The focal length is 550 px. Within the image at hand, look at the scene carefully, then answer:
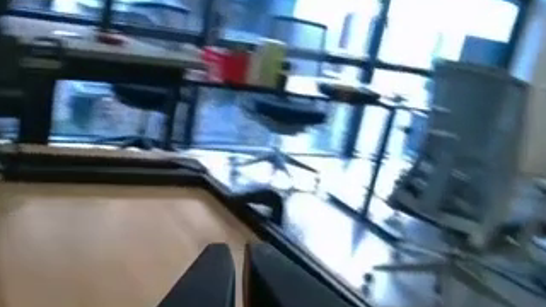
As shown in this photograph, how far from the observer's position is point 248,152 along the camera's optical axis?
385.1 centimetres

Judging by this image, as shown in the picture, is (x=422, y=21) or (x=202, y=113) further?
(x=422, y=21)

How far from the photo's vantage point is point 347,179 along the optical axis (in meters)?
3.905

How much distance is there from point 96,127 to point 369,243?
1649 mm

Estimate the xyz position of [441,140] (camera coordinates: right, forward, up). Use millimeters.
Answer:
(694, 2503, 51)

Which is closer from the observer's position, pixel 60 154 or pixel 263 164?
pixel 60 154

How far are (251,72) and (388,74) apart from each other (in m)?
2.569

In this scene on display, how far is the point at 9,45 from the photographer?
53.2 centimetres

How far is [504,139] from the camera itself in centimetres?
228.4

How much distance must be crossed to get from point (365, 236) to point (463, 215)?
0.801 metres

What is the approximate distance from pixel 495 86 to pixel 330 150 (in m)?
1.957

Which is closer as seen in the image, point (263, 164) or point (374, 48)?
point (263, 164)

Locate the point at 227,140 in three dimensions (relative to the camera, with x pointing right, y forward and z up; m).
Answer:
(-0.323, 3.862, 0.087)

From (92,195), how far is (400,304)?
2069 mm

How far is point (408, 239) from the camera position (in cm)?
302.1

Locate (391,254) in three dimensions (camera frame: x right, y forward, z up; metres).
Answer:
(0.584, 2.940, -0.517)

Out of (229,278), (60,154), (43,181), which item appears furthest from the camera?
(60,154)

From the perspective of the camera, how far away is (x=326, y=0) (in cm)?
429.5

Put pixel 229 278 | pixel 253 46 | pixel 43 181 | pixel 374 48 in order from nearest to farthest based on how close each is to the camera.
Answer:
pixel 229 278
pixel 43 181
pixel 253 46
pixel 374 48

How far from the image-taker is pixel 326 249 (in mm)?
2868

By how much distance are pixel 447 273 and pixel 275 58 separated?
4.056 feet

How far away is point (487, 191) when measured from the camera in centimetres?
235.1

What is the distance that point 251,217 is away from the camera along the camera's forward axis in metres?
0.748
